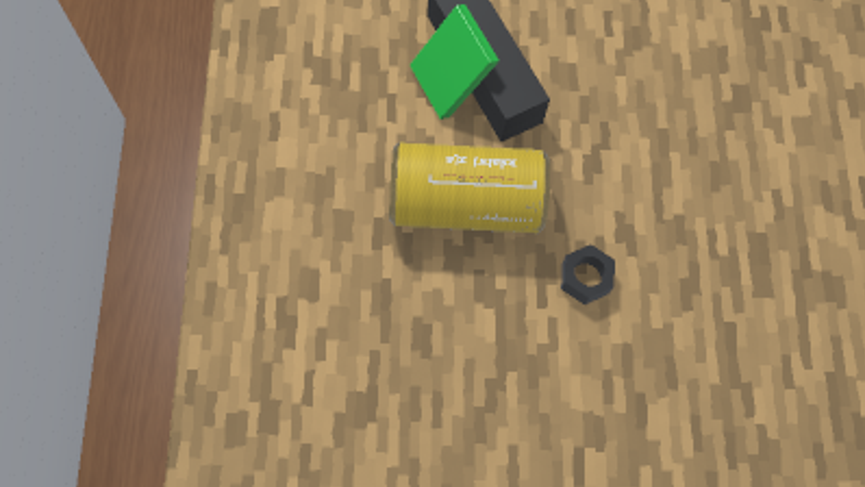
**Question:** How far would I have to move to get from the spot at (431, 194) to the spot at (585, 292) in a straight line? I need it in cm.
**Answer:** 14.3

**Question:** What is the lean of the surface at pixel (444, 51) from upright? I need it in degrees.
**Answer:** 33

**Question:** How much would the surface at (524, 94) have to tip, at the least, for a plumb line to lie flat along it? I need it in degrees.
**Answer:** 89

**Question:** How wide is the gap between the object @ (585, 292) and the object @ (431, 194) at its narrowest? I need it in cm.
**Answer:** 2.7

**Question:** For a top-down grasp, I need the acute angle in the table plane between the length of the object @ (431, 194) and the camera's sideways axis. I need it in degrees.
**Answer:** 3

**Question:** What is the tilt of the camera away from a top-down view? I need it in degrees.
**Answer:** 19

